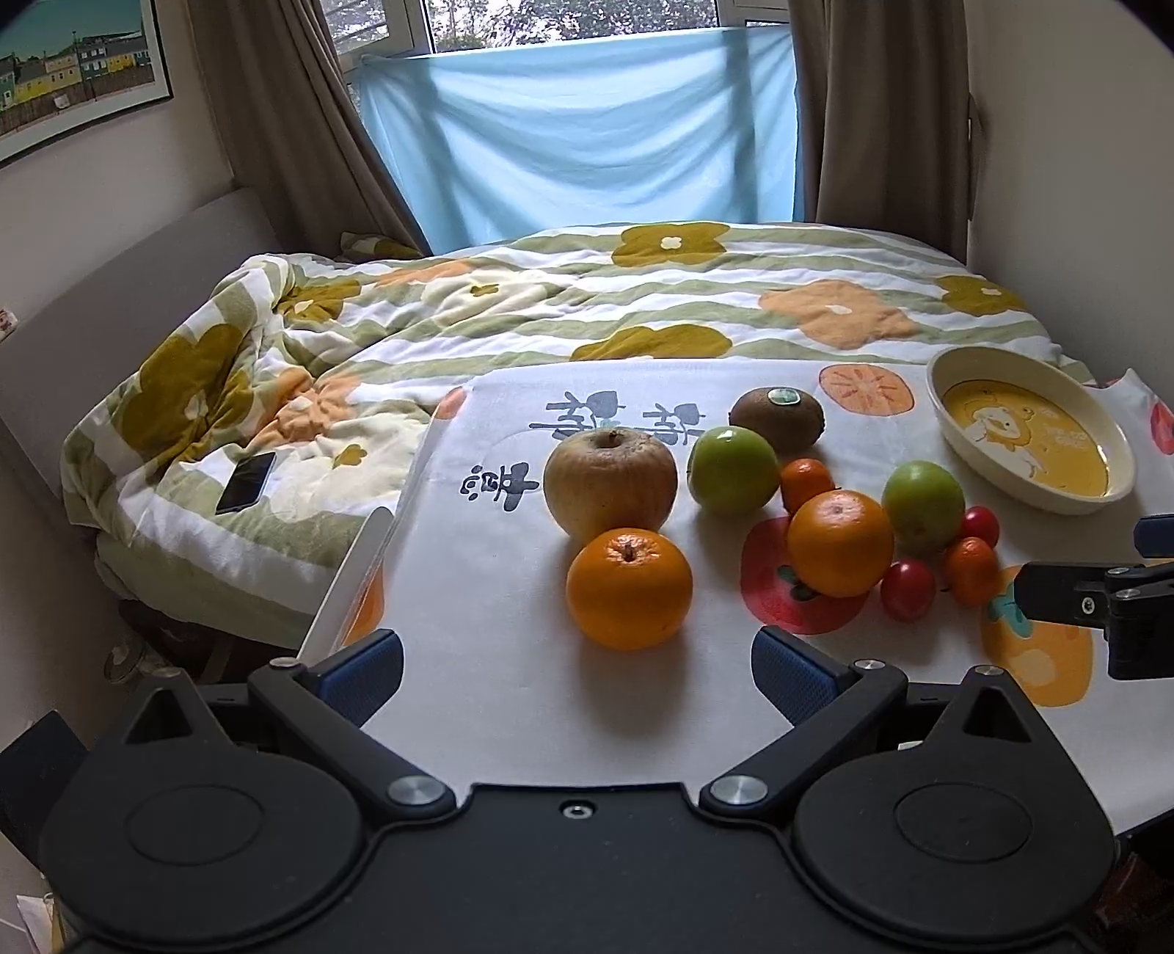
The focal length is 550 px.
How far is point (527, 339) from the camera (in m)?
0.94
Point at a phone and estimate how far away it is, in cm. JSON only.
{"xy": [246, 481], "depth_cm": 74.4}
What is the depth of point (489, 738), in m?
0.24
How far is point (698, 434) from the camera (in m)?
0.38
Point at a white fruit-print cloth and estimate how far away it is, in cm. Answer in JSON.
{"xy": [478, 587], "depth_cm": 30.8}
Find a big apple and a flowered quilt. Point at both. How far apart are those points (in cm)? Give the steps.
Big apple: pixel (610, 483), depth ≈ 27.4 cm
Flowered quilt: pixel (514, 293), depth ≈ 105.8 cm
Gap across the image ≈ 45.2 cm
Depth gap = 105.8 - 27.4 = 78.4 cm
Distance = √(gap across the image² + depth gap²) = √(45.2² + 78.4²) = 90.5 cm
